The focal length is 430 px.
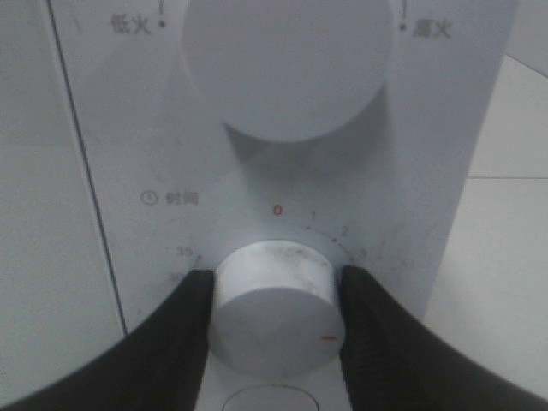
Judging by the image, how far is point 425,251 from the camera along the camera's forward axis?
12.4 centimetres

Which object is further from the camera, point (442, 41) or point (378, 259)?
point (378, 259)

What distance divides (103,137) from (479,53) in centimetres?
8.9

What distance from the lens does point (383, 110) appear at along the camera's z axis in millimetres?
101

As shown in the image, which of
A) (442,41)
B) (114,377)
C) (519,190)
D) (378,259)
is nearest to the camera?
(114,377)

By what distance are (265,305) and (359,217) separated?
0.113ft

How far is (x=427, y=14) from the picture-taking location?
0.301 ft

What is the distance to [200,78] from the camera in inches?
3.25

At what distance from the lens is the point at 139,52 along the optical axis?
9.4cm

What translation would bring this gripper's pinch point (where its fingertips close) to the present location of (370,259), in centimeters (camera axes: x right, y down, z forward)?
(2.7, -1.1, 0.2)

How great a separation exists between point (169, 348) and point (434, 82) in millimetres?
80

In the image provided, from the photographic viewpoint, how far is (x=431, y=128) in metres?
0.10

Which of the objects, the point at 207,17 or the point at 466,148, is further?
the point at 466,148

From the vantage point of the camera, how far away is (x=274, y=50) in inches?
3.17

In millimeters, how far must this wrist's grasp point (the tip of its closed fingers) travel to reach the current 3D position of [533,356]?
176

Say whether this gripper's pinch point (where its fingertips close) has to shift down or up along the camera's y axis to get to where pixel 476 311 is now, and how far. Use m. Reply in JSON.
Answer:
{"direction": "down", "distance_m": 0.039}

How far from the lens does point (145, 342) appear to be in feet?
0.26

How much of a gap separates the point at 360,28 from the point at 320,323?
68 millimetres

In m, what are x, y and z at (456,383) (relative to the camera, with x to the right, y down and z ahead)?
(0.028, 0.030, 0.066)

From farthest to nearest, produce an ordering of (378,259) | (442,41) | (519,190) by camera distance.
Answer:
(519,190) > (378,259) > (442,41)

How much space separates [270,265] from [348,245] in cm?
2.5

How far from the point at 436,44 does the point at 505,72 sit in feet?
2.22

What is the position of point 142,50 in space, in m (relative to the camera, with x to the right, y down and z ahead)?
(-0.029, -0.030, 0.094)

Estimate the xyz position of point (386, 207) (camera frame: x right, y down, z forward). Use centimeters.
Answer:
(3.0, 0.5, 11.5)

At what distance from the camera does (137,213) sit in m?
0.11

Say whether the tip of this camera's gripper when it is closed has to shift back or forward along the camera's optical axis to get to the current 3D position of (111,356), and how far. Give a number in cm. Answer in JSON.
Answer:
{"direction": "back", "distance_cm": 4.5}

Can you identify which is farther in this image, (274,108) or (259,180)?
(259,180)
